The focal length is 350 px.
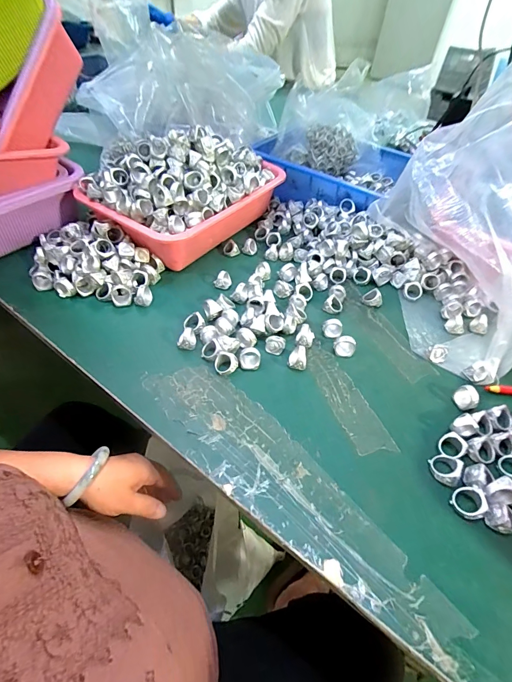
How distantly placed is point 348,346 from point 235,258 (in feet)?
0.785

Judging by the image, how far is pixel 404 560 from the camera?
297 mm

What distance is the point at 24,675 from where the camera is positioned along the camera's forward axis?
16.5cm

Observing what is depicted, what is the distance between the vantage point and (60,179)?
1.672ft

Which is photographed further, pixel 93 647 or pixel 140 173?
pixel 140 173

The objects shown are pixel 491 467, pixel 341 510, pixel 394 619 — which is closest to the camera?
pixel 394 619

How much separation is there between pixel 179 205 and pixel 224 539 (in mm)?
543

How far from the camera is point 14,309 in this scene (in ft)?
1.521

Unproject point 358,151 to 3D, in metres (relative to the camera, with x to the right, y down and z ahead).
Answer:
(0.196, -0.362, 0.673)

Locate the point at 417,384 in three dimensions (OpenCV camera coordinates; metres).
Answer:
(0.194, 0.052, 0.420)

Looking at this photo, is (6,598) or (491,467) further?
(491,467)

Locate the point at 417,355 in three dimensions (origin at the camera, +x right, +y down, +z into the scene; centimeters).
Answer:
(20.7, 1.9, 45.1)

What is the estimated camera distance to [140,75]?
691mm

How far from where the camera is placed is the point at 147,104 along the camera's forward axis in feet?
2.219

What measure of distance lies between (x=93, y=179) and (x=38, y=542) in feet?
1.590

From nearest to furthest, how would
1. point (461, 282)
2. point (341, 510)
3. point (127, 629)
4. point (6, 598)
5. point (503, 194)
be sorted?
point (6, 598)
point (127, 629)
point (341, 510)
point (503, 194)
point (461, 282)

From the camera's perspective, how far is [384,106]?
0.909 m

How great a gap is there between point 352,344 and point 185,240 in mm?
259

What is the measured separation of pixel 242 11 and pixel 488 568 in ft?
5.559

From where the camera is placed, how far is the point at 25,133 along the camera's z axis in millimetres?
656

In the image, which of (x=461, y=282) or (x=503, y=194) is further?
(x=461, y=282)

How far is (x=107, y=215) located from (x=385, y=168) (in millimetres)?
551

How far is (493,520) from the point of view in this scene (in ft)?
1.023
